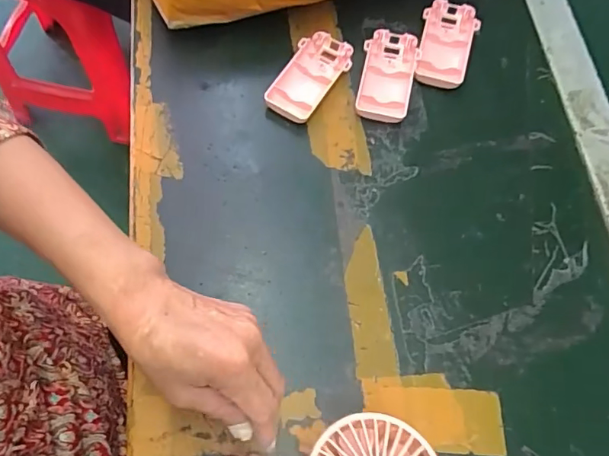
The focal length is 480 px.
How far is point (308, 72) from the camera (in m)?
0.434
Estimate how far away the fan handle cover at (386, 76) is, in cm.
44.3
